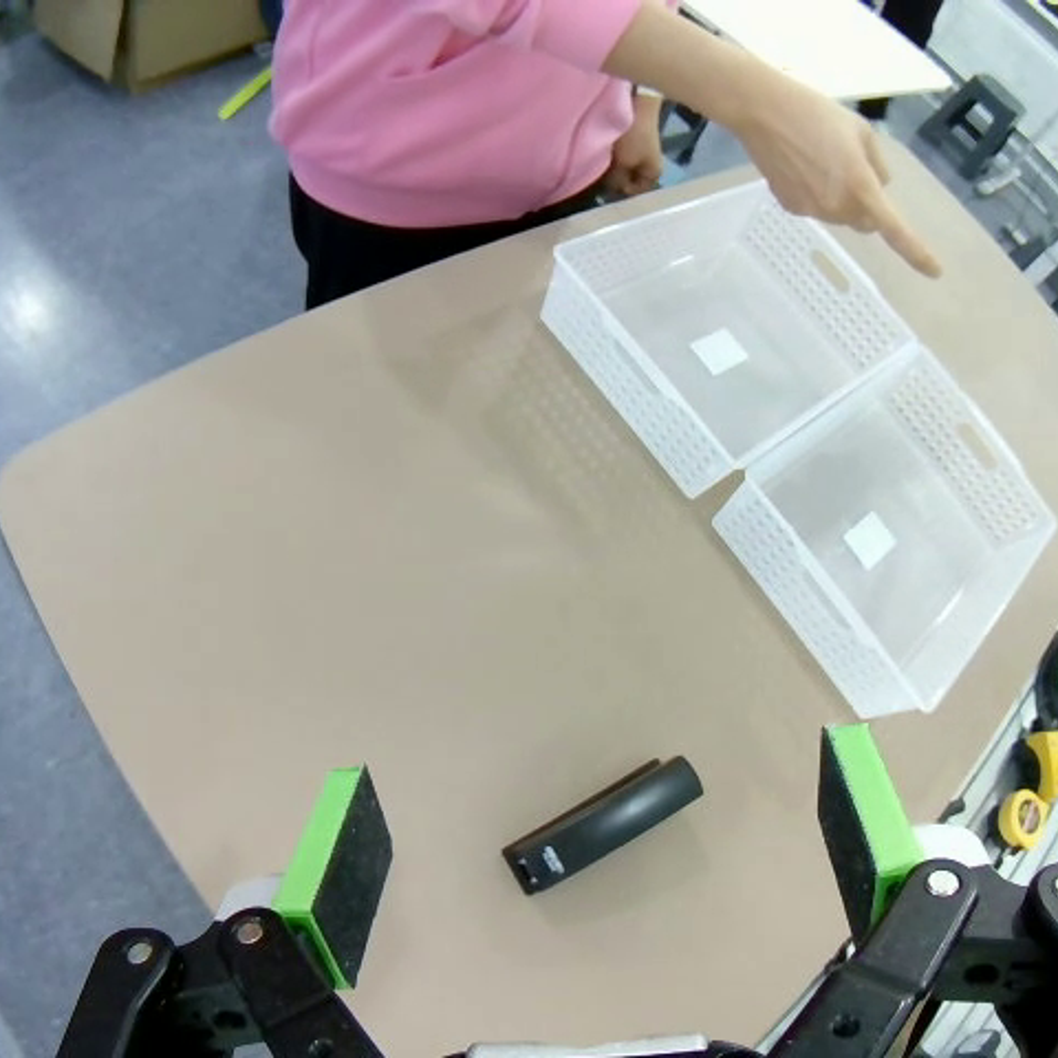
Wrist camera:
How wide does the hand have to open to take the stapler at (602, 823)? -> 3.4 centimeters
